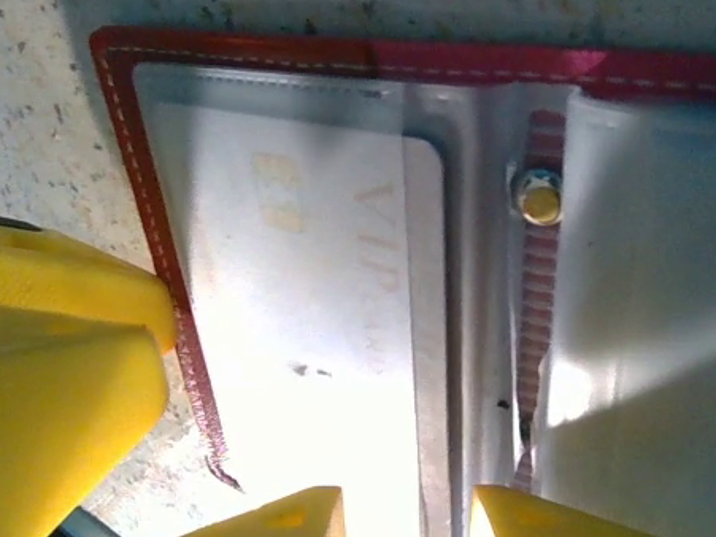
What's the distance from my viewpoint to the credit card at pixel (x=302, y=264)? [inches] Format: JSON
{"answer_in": 3.8}
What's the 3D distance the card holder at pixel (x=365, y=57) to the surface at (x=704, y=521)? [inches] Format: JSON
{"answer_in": 2.8}
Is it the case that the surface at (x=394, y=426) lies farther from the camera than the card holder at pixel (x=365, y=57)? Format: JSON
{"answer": true}
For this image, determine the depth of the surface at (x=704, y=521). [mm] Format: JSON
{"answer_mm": 74}
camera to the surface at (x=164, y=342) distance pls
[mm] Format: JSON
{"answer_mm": 128}
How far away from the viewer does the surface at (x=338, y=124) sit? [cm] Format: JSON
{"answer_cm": 8.0}
